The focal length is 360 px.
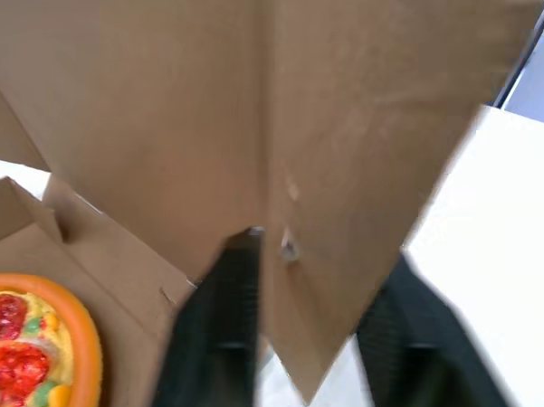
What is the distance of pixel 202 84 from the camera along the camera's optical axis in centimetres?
9.4

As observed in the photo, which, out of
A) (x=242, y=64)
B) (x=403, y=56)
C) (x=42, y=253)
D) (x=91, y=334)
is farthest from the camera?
(x=42, y=253)

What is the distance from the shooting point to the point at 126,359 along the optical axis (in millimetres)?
210

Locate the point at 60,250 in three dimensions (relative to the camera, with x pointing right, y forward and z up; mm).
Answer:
(-157, 261, -35)

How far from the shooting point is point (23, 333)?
0.20 metres

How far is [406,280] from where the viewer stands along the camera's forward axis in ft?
0.22

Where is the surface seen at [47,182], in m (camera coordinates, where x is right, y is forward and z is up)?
(-0.193, 0.304, 0.018)

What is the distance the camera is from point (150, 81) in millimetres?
108

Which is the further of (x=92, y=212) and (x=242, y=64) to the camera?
(x=92, y=212)

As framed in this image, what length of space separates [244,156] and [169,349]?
2.09 inches

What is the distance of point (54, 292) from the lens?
215mm

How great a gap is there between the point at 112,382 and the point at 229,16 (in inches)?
8.14

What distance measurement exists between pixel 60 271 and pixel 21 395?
0.09 m

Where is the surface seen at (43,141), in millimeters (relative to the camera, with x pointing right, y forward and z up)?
(-160, 247, 43)

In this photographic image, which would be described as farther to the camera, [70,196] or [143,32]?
[70,196]

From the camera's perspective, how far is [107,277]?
0.803 ft

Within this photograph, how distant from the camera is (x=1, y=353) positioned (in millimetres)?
188

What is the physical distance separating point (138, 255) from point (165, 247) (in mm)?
39

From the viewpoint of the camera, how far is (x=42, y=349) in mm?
191

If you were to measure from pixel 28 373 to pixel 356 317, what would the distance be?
0.19 m

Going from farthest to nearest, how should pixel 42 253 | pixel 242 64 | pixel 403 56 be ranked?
1. pixel 42 253
2. pixel 242 64
3. pixel 403 56

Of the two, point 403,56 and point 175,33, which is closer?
point 403,56

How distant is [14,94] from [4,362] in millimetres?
160
